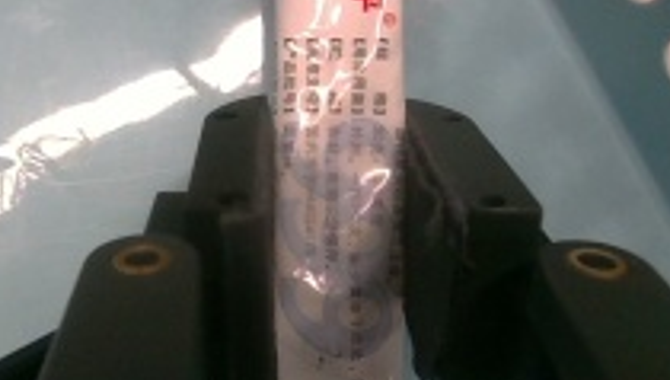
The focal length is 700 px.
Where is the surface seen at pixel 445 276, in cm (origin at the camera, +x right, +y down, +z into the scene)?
(1.3, 1.0, 8.1)

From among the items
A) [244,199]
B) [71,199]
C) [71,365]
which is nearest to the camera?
[71,365]

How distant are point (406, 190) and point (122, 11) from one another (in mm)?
53

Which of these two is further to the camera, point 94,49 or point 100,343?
point 94,49

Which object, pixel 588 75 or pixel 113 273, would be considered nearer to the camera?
pixel 113 273

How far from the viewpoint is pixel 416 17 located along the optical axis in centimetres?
11.5

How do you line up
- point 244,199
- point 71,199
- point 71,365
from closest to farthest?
point 71,365 < point 244,199 < point 71,199

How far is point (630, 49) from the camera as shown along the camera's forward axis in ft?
0.346

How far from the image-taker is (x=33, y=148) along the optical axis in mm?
105

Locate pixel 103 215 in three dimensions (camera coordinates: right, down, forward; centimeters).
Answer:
(-3.6, 0.4, 10.6)

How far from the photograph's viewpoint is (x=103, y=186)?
10.6 centimetres

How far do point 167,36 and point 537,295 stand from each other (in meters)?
0.068

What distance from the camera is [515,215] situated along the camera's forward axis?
7.7cm

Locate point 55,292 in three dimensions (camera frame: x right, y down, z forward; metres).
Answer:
(-0.043, 0.016, 0.104)

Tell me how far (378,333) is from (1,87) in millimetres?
68

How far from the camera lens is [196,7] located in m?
0.110

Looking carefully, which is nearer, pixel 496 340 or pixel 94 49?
pixel 496 340

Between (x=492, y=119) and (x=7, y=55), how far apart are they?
7.8cm

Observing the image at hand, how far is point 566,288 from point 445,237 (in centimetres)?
1.5

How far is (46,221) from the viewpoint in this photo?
0.342ft

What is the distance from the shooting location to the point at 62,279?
0.104m

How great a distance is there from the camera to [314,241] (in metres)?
0.091
